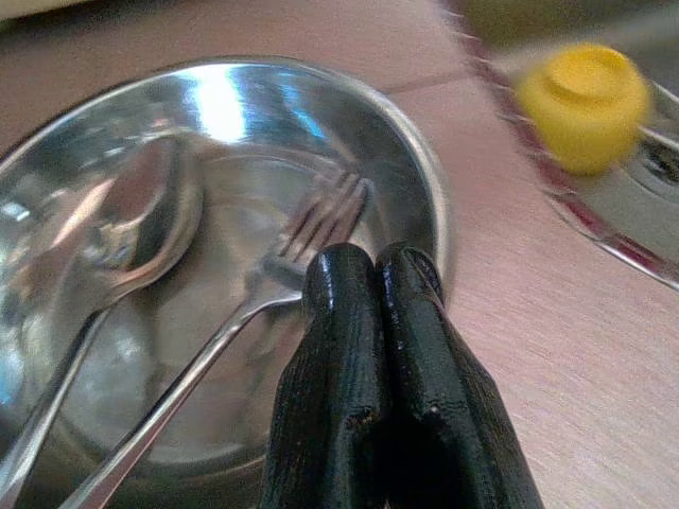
From where the picture was taken, the spot at (40, 179) is about 17 cm away.
Between the spot at (19, 146) and the spot at (96, 448), the one closer to the camera is the spot at (96, 448).
The spot at (349, 207) lies at roughly 15 cm from the camera.
Judging by eye, the spot at (524, 381) is 13 cm from the camera.
The depth of the spot at (236, 287) is 15 cm.
Seen from the camera, the spot at (157, 192) lies at a depth of 16 cm.
